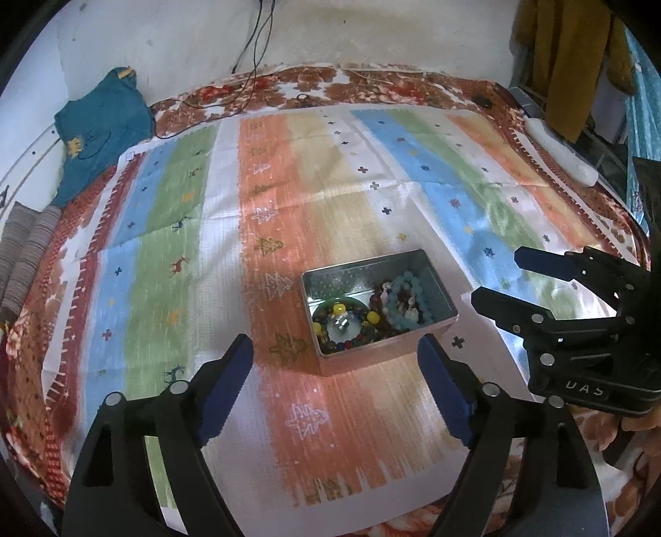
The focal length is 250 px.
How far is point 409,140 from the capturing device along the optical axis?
526 mm

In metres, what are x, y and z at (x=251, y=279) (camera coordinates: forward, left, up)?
(0.300, 0.103, -0.009)

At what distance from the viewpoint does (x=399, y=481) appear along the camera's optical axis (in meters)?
0.165

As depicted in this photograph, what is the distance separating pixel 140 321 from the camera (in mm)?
256

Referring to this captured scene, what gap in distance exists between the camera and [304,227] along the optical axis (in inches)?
14.10

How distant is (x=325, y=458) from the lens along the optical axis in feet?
0.615

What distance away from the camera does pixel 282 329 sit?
268 millimetres

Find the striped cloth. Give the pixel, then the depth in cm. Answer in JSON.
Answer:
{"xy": [269, 174], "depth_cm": 42.7}

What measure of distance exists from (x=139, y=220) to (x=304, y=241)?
32.4 cm

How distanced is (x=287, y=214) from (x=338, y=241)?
0.092 meters

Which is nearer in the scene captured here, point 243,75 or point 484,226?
point 484,226

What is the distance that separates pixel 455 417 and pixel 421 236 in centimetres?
31.5

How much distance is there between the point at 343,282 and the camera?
0.896 ft

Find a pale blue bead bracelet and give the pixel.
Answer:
(407, 295)

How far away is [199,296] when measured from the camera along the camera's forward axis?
0.282 m

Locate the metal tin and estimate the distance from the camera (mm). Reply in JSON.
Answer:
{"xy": [448, 308], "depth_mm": 230}

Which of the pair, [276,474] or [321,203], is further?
[321,203]

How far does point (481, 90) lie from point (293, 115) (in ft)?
2.767

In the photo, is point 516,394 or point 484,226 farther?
point 484,226

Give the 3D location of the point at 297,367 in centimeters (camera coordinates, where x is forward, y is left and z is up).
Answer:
(24.6, 3.8, -9.7)
